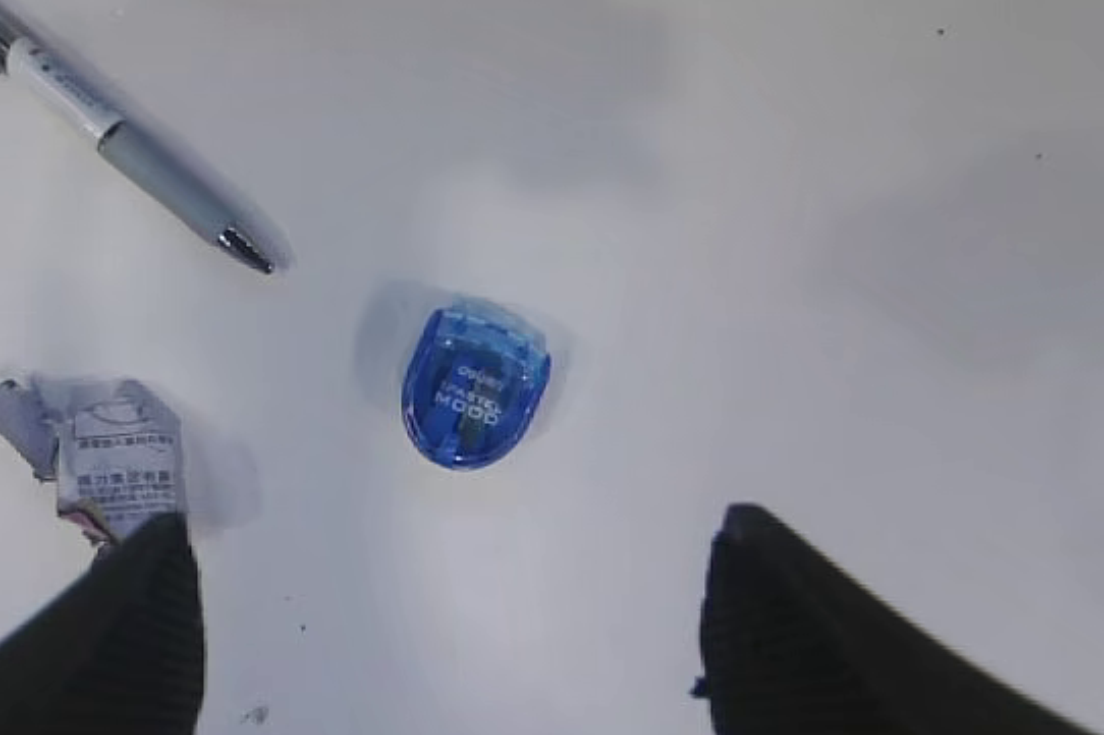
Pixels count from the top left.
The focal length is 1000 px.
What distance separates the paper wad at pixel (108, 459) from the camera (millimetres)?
264

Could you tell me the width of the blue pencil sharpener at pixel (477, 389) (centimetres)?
3.6

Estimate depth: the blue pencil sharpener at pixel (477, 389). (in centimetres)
26.7

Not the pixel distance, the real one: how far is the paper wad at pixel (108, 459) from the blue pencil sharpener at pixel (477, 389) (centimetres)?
9.9

